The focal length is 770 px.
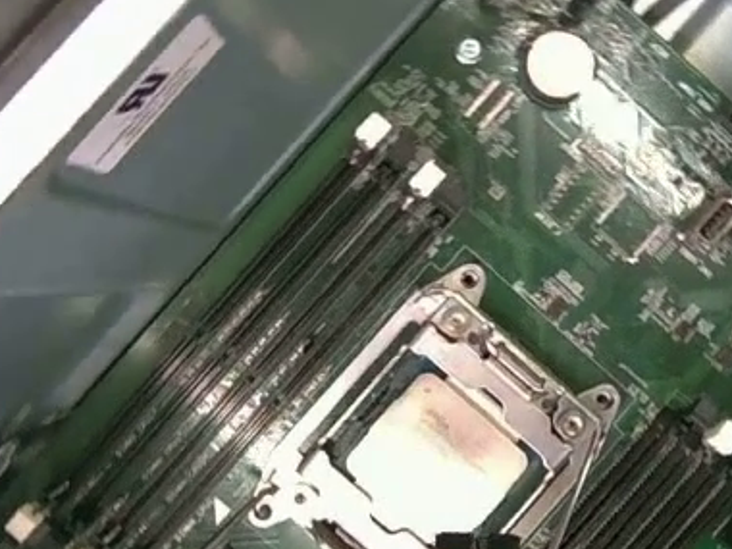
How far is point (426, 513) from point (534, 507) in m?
0.03

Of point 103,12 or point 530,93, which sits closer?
point 103,12

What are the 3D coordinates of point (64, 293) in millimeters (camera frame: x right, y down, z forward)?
(-62, 4, 164)

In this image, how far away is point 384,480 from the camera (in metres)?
0.23

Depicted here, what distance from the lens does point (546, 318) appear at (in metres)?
0.23

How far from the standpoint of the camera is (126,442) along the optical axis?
0.765ft

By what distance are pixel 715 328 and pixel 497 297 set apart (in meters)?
0.07

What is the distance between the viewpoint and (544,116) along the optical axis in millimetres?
231

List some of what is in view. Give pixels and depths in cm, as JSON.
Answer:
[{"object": "cpu cover", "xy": [559, 411], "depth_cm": 22.5}]

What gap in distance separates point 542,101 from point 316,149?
70 millimetres

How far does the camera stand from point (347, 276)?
0.23m

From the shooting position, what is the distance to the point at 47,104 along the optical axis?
85 millimetres

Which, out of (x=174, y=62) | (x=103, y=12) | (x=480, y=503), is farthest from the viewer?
(x=480, y=503)

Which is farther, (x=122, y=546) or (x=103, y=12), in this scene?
(x=122, y=546)

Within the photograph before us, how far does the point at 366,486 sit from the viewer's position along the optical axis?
0.741ft

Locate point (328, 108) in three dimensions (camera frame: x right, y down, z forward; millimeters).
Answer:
(-11, -49, 226)

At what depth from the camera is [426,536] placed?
0.23 meters

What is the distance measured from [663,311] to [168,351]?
0.15 m
